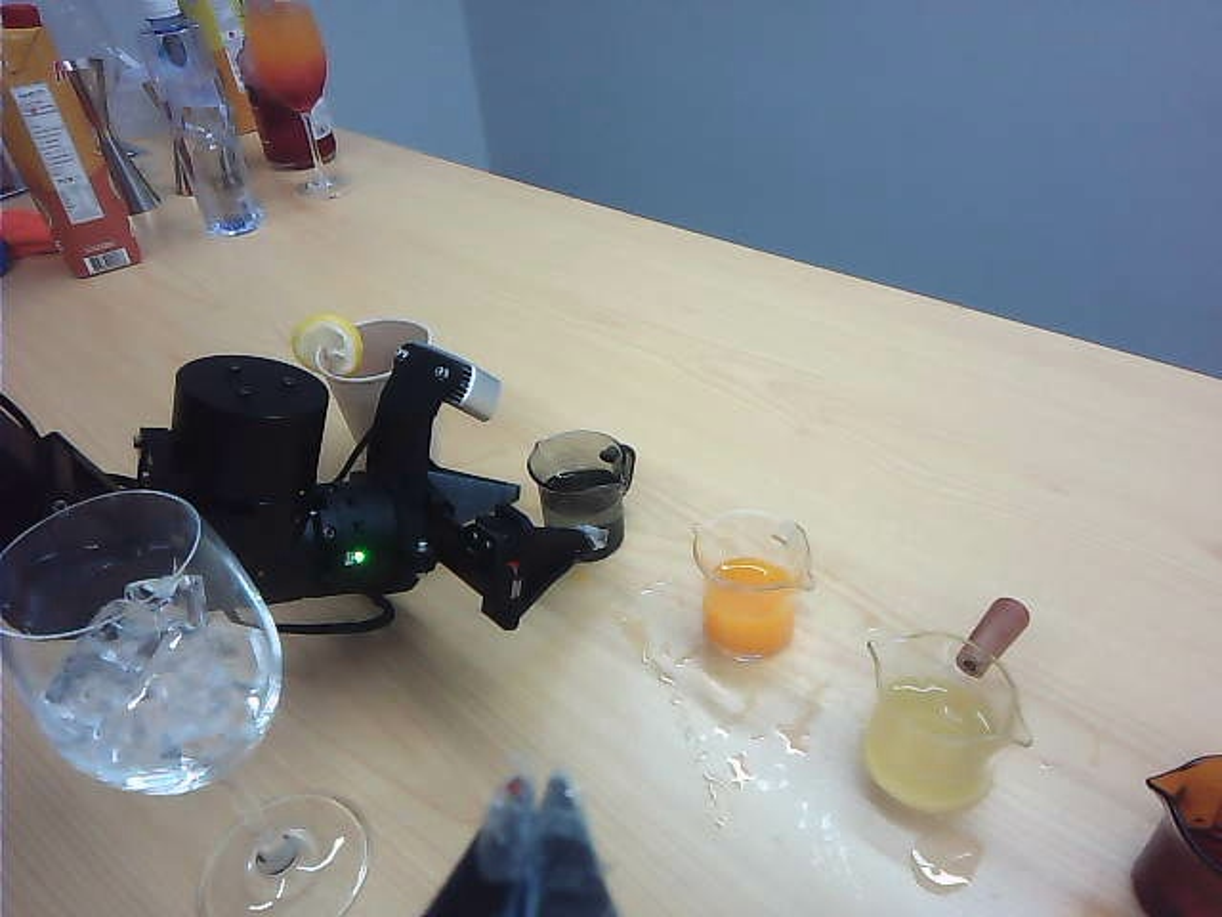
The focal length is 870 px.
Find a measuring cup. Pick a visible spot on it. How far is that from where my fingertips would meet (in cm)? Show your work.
Where the fingertips would meet: at (540, 794), depth ≈ 9.6 cm
Measuring cup: at (944, 717), depth ≈ 41.9 cm
Ahead = object depth - fingertip depth = 41.9 - 9.6 = 32.3 cm
Right of the fingertips ≈ 16.4 cm
Down from the fingertips ≈ 8.9 cm
Distance = √(ahead² + right² + down²) = √(32.3² + 16.4² + 8.9²) = 37.3 cm
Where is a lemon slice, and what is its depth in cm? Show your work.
Location: (329, 344)
Edges: (293, 344), (361, 344)
Size in the image = 361 - 293 = 68 px
Actual size ≈ 4.4 cm
Depth = focal length × actual size / size in the image = 870 × 4.4 / 68 = 56.3 cm
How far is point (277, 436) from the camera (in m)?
0.365
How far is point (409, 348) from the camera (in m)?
0.437
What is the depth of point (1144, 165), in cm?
113.4
